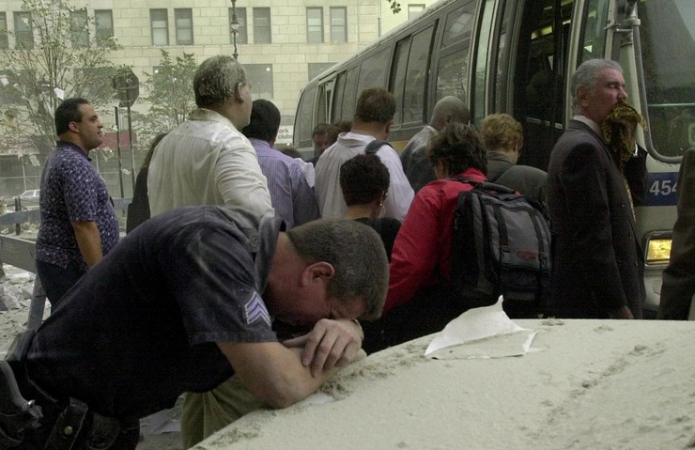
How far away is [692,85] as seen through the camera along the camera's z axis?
545 centimetres

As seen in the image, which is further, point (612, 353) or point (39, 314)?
point (39, 314)

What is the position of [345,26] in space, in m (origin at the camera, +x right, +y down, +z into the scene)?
(-0.17, -13.45, 54.85)

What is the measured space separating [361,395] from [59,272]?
3.52m

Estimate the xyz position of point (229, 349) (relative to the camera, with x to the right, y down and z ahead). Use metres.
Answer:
(-0.29, 0.30, 1.95)

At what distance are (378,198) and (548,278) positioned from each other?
1073 mm

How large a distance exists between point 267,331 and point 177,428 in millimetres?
3787

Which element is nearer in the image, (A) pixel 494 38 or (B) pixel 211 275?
(B) pixel 211 275

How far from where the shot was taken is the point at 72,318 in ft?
7.23

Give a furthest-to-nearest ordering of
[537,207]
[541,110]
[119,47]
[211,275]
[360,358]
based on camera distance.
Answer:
1. [119,47]
2. [541,110]
3. [537,207]
4. [360,358]
5. [211,275]

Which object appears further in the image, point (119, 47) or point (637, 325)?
point (119, 47)

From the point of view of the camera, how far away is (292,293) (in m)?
2.18

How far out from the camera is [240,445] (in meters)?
1.80

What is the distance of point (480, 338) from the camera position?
2.37 metres

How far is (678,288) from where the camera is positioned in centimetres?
389

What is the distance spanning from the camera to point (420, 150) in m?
5.88

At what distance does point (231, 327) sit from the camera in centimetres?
192

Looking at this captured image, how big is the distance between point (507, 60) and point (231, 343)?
5559 mm

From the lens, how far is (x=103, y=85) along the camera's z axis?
4347 cm

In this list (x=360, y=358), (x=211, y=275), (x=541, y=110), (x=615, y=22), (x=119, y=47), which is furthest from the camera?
(x=119, y=47)

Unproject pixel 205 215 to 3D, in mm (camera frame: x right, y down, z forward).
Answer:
(-363, -24, 2035)

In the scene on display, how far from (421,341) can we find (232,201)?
1643 millimetres

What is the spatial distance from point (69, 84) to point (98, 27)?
36.4 feet
